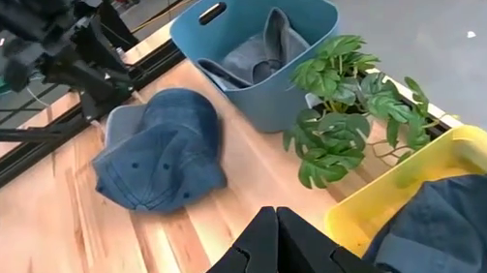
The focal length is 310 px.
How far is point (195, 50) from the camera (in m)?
0.573
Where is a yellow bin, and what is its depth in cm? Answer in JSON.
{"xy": [467, 151], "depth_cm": 34.1}
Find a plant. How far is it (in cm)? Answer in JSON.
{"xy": [328, 134], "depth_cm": 34.6}
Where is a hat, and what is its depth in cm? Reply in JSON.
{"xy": [157, 166], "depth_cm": 47.4}
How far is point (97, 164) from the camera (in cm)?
49.5
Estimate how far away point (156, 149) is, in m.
0.483
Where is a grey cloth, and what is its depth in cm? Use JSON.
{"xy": [273, 47], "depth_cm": 54.5}
